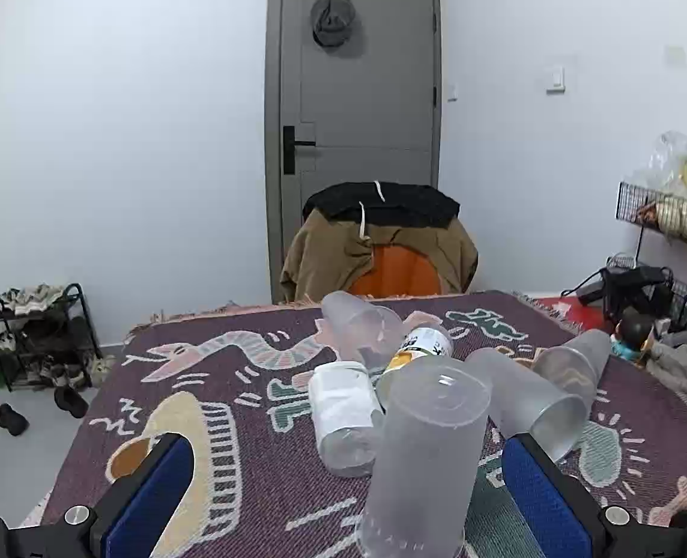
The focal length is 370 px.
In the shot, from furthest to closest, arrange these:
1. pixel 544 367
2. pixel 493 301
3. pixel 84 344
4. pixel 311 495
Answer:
pixel 84 344
pixel 493 301
pixel 544 367
pixel 311 495

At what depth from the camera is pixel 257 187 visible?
169.0 centimetres

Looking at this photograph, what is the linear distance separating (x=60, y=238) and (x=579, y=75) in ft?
7.503

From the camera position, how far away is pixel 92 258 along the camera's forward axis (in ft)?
5.101

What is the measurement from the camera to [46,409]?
1296mm

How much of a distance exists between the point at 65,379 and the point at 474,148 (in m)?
2.243

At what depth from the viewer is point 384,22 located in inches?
60.97

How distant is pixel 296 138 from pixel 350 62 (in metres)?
0.475

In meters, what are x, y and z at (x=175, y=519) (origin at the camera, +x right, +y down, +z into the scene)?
(-0.141, 0.193, 0.234)

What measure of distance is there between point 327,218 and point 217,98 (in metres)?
0.919

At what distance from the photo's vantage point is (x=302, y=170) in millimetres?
1722

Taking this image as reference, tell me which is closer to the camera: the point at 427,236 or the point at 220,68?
the point at 427,236

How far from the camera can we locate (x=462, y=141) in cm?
162.0

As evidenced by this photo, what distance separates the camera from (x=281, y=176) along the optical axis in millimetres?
1703

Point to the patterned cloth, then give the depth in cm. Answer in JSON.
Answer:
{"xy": [247, 524], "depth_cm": 24.0}

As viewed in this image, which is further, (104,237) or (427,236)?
(104,237)

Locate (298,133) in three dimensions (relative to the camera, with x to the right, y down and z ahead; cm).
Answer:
(-21.0, -69.5, 165.5)

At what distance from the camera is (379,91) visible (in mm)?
1677
